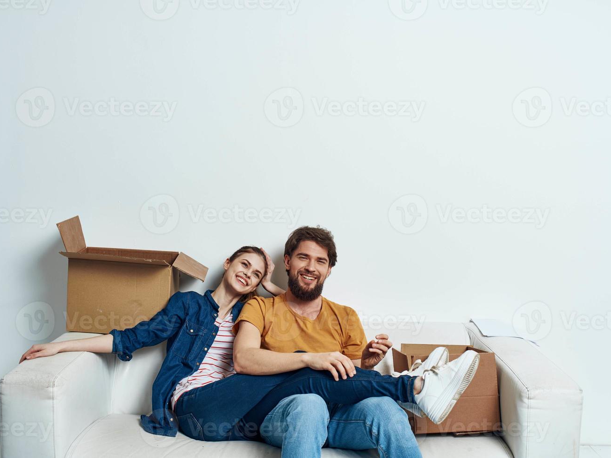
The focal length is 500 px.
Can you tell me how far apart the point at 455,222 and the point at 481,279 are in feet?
0.95

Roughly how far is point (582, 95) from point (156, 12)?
1.98 m

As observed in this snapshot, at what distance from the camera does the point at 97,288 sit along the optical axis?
2006 mm

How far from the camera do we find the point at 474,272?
2.32 m

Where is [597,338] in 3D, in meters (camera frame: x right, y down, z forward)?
(1.34, 0.50, 2.31)

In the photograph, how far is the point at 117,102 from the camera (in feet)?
7.59

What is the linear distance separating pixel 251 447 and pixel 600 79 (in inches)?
85.0

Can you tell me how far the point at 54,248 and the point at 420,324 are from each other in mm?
1717

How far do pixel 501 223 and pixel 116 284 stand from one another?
1.70m

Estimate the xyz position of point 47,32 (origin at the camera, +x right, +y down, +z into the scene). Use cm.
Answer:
(-119, -91, 232)

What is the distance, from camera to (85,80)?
232 centimetres

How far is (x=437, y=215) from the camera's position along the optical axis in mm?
2310

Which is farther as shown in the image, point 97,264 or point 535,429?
point 97,264

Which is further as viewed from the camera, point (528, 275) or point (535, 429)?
point (528, 275)

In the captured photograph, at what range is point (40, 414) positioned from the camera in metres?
1.57

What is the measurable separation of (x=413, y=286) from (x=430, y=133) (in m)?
0.70

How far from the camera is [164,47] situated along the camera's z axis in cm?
231

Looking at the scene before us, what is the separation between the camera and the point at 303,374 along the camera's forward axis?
5.61 ft

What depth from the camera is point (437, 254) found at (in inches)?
91.4

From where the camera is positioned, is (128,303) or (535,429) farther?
(128,303)

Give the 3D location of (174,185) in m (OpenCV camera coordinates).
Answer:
(-0.60, -0.20, 2.32)
